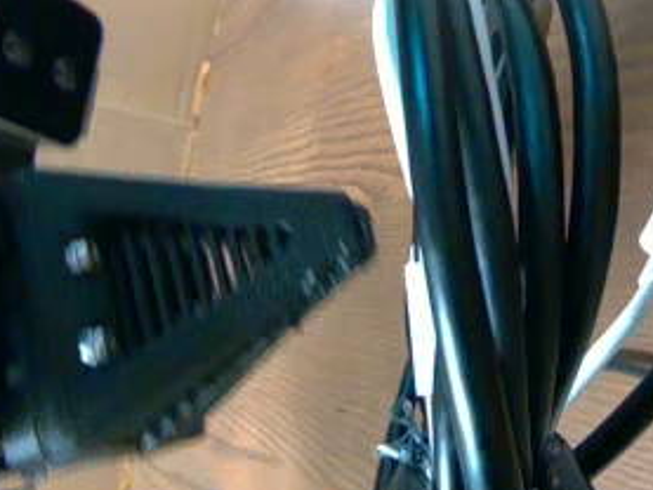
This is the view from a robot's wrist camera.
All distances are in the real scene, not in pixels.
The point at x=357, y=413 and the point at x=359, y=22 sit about 28.9 cm from each other.
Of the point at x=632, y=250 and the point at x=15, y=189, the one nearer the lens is the point at x=15, y=189.
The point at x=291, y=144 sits 65.8 cm from the camera.
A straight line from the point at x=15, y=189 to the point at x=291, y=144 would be 47.3 cm long.
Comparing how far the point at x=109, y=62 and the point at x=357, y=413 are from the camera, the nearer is the point at x=357, y=413.
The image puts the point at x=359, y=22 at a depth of 57.3 cm.
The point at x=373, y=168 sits 50.2 cm from the camera.
